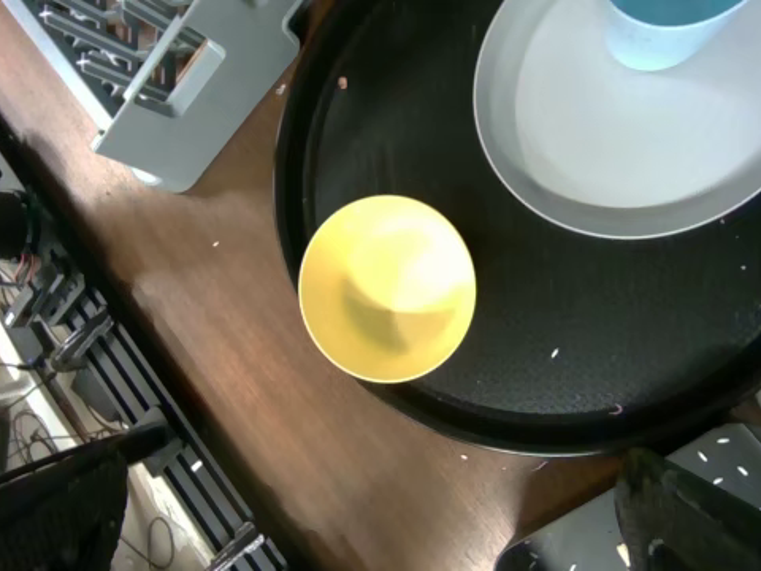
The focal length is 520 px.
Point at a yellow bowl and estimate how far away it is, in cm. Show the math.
Pixel: (389, 268)
Edge pixels: (387, 195), (387, 383)
Span in pixels = 383 − 195 = 188 px
Actual span ≈ 12.1 cm
Distance from the camera = focal length × actual span ÷ span in pixels = 520 × 12.1 ÷ 188 = 33.5 cm
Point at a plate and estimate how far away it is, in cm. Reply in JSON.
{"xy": [631, 151], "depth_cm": 31.6}
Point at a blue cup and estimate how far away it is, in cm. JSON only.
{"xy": [660, 30], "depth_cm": 23.7}
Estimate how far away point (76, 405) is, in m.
1.60
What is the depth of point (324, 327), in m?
0.35
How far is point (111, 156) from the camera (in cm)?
36.2
